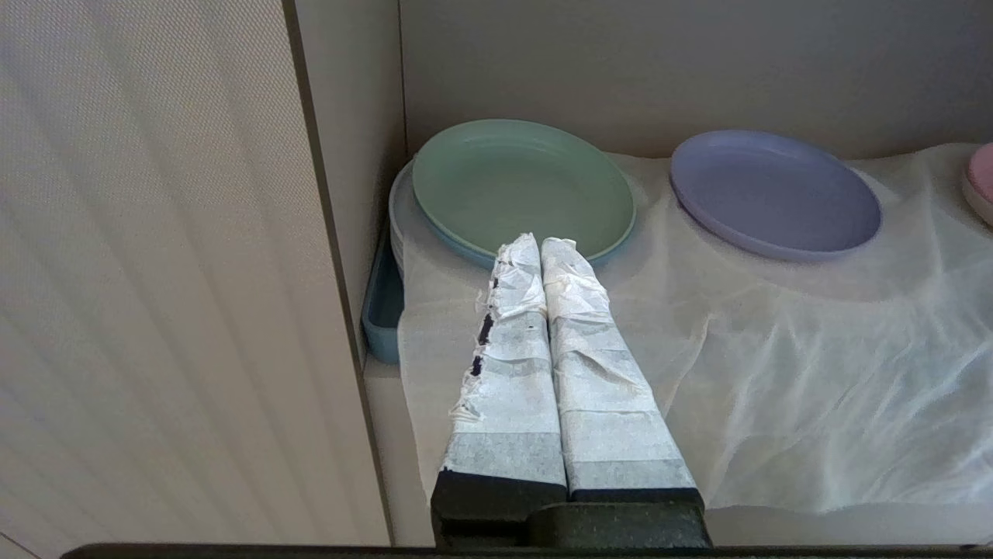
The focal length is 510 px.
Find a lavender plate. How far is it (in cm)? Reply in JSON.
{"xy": [766, 191], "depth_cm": 49.2}
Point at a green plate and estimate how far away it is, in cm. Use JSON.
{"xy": [512, 179], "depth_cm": 46.2}
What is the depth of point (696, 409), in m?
0.405
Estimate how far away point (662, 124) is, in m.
0.605
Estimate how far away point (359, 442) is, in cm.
41.1
